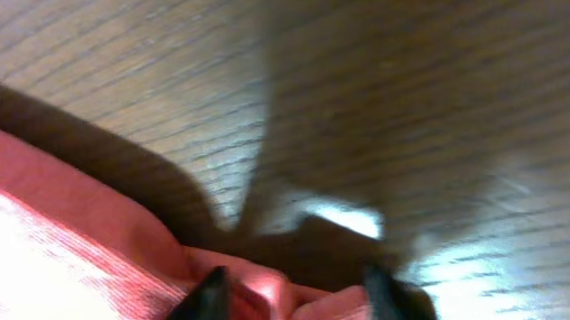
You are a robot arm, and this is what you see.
<question>I need to point straight at the orange-red fabric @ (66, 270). How much left/right, how much up/down?</question>
<answer>left 56 mm, then up 9 mm</answer>
